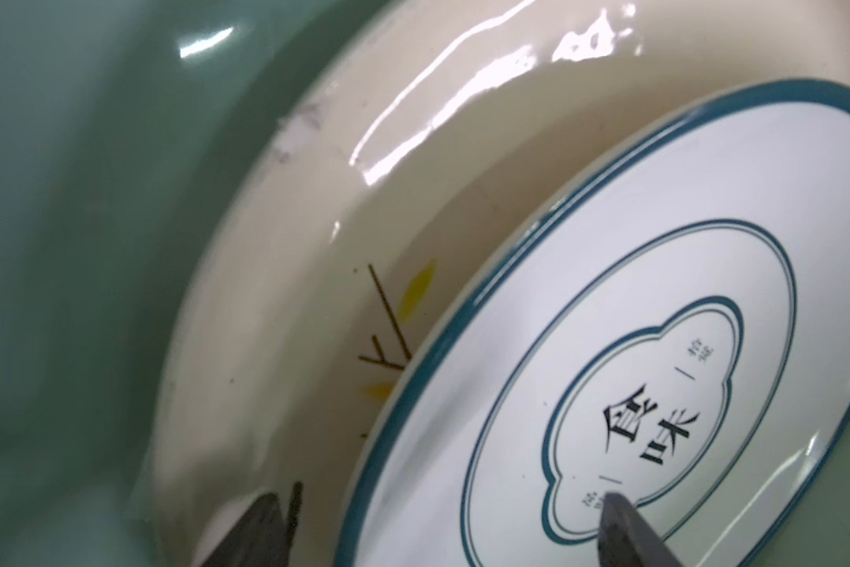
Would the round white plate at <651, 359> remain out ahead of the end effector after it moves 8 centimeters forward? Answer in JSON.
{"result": false}
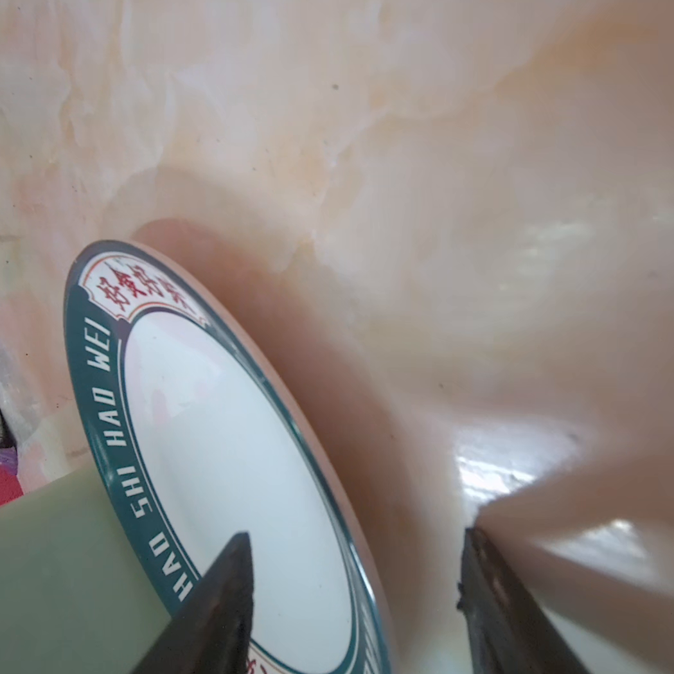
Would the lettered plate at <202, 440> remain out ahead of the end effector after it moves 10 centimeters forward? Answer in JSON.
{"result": false}
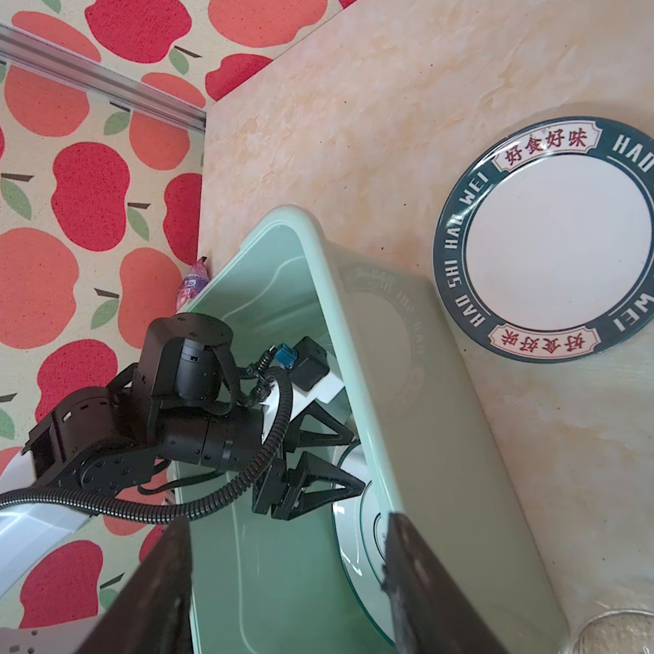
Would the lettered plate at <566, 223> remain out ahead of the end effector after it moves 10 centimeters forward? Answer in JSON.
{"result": true}
